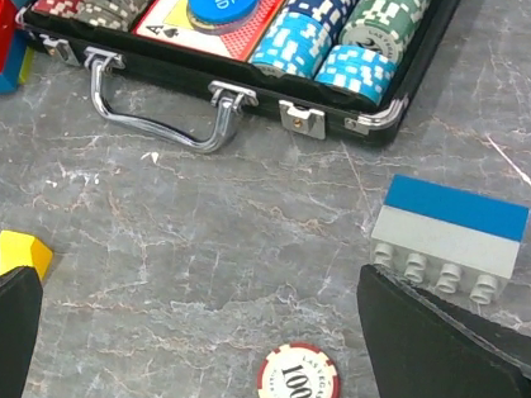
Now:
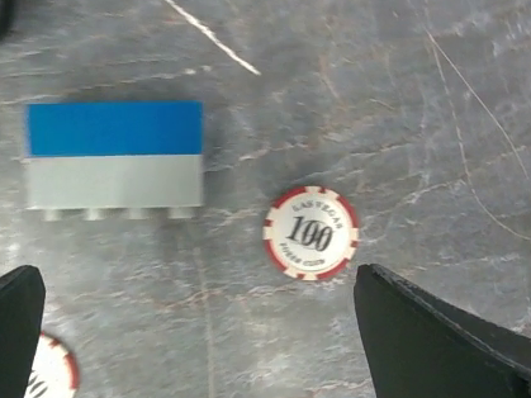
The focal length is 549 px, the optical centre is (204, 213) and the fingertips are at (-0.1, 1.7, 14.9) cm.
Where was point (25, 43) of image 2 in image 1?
[393, 158]
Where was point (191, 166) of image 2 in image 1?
[509, 249]
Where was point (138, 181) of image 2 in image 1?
[462, 245]
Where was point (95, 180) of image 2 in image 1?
[428, 233]
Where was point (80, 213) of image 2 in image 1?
[407, 254]
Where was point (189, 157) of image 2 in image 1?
[509, 242]
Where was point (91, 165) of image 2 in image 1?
[428, 223]
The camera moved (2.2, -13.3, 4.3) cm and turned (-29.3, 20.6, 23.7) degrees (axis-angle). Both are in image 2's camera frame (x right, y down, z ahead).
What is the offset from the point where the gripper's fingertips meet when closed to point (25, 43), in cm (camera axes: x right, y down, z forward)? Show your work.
Match in image 1: (393, 158)
Lens distortion: small
Without the rotation = (393, 158) rotated by (29.3, -20.6, -23.7) degrees = (98, -202)
Disparity in y = -202 - 43 = -245 px
Pixels from centre = -202 - 213 = -415 px
Depth = (focal length × move down - pixels from centre × move ahead) / disparity = (549 × (-13.3) - (-415) × 4.3) / (-245) = (-7301.7 - (-1784.5)) / (-245) = -5517.2 / (-245) = 22.5 cm
Right of the camera = (x - centre x) × depth / focal length = (25 - 204) × 22.5 / 549 = -7.3 cm
Down from the camera = (y - centre y) × depth / focal length = (43 - 213) × 22.5 / 549 = -7.0 cm
From the fingertips = (right, down, depth) - fingertips = (-7.3, -7.0, 22.5) - (-0.1, 1.7, 14.9) = (-7.2, -8.7, 7.6) cm
Would the fingertips close on that exact spot? no
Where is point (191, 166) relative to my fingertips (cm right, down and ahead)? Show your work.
Match in image 1: (509, 249)
Lens distortion: small
Without the rotation = (509, 249) rotated by (29.3, -20.6, -23.7) degrees = (242, -125)
Disparity in y = -125 - 166 = -291 px
Pixels from centre = -125 - 213 = -338 px
Depth = (focal length × move down - pixels from centre × move ahead) / disparity = (549 × (-13.3) - (-338) × 4.3) / (-291) = (-7301.7 - (-1453.4)) / (-291) = -5848.3 / (-291) = 20.1 cm
Right of the camera = (x - centre x) × depth / focal length = (191 - 204) × 20.1 / 549 = -0.5 cm
Down from the camera = (y - centre y) × depth / focal length = (166 - 213) × 20.1 / 549 = -1.7 cm
From the fingertips = (right, down, depth) - fingertips = (-0.5, -1.7, 20.1) - (-0.1, 1.7, 14.9) = (-0.4, -3.4, 5.2) cm
Would the fingertips close on that exact spot? no
